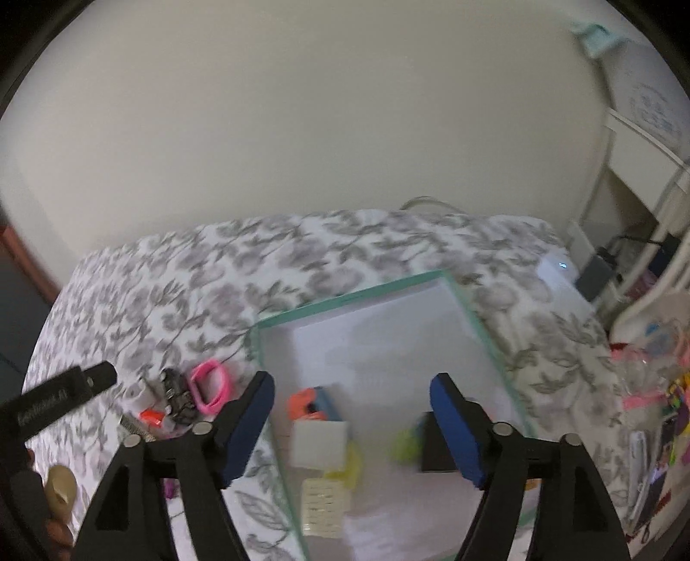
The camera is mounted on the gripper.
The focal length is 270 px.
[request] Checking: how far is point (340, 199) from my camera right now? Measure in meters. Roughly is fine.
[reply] 0.45
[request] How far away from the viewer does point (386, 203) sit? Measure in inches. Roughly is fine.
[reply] 18
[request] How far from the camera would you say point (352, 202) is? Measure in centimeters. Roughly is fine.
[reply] 45
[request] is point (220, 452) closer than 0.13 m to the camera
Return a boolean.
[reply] true
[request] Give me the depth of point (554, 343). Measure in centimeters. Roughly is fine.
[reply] 26
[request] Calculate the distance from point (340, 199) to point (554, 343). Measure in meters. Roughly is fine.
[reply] 0.41
